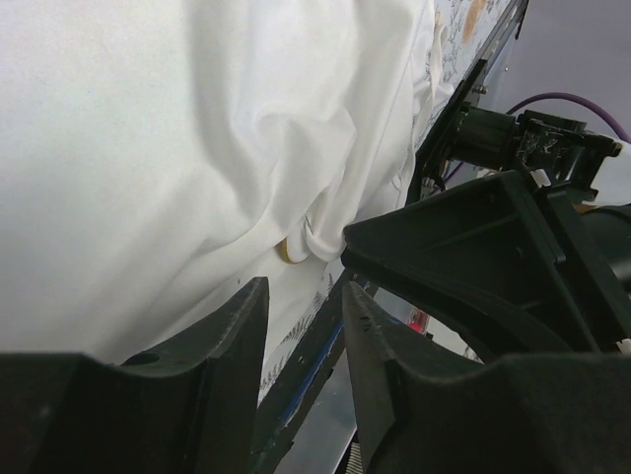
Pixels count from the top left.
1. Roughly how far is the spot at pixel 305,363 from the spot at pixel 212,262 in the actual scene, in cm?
19.7 centimetres
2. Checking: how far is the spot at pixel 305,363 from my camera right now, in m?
0.318 metres
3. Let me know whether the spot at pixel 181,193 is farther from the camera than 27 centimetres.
no
